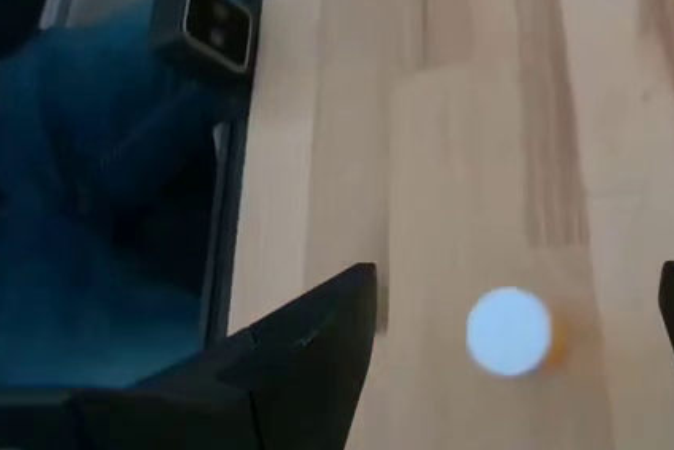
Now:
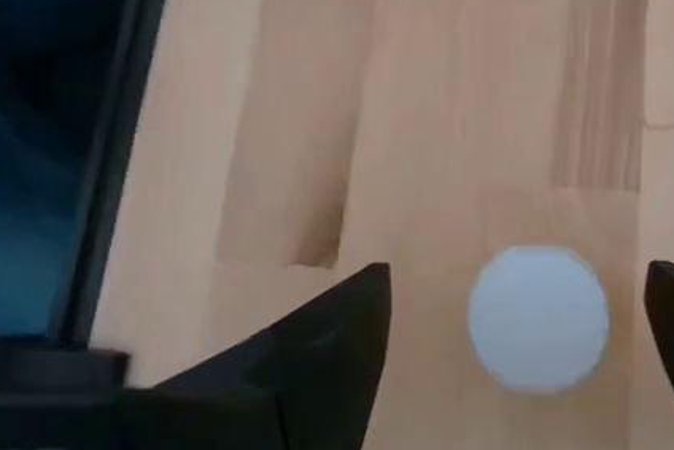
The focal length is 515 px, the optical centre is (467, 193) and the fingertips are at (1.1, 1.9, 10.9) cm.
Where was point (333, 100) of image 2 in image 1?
[369, 207]
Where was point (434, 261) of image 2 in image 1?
[454, 312]
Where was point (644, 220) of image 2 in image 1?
[596, 263]
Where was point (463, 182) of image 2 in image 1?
[467, 253]
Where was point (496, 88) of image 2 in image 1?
[481, 186]
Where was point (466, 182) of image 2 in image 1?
[469, 253]
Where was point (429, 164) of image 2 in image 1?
[442, 244]
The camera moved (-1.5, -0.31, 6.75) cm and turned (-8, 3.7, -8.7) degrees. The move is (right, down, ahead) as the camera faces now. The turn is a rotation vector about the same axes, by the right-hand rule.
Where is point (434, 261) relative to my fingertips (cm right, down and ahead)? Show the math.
Same point in image 1: (454, 312)
Lens distortion: small
Without the rotation = (454, 312) rotated by (8, -3.7, 8.7) degrees = (409, 233)
Parallax in y = 233 - 261 = -28 px
Pixels from centre = 233 - 193 = 40 px
Depth = (focal length · move down - pixels from centre · move ahead) / parallax = (515 · (-0.31) - 40 · 6.75) / (-28) = (-159.65 - 270) / (-28) = -429.65 / (-28) = 15.3 cm
Right of the camera = (x - centre x) · depth / focal length = (434 - 467) · 15.3 / 515 = -1.0 cm
Down from the camera = (y - centre y) · depth / focal length = (261 - 193) · 15.3 / 515 = 2.0 cm
From the fingertips = (right, down, depth) - fingertips = (-1.0, 2.0, 15.3) - (1.1, 1.9, 10.9) = (-2.1, 0.1, 4.4) cm
If I closed now, would that point be between the fingertips? no
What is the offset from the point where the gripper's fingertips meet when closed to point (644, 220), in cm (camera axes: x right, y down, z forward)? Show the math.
Same point in image 1: (596, 263)
Lens distortion: small
Without the rotation = (596, 263) rotated by (8, -3.7, 8.7) degrees = (554, 206)
Parallax in x = 554 - 644 = -90 px
Pixels from centre = 554 - 467 = 87 px
Depth = (focal length · move right - pixels from centre · move ahead) / parallax = (515 · (-1.5) - 87 · 6.75) / (-90) = (-772.5 - 587.25) / (-90) = -1359.75 / (-90) = 15.1 cm
Right of the camera = (x - centre x) · depth / focal length = (644 - 467) · 15.1 / 515 = 5.2 cm
Down from the camera = (y - centre y) · depth / focal length = (220 - 193) · 15.1 / 515 = 0.8 cm
From the fingertips = (right, down, depth) - fingertips = (5.2, 0.8, 15.1) - (1.1, 1.9, 10.9) = (4.1, -1.1, 4.2) cm
If I closed now, would that point be between the fingertips? no
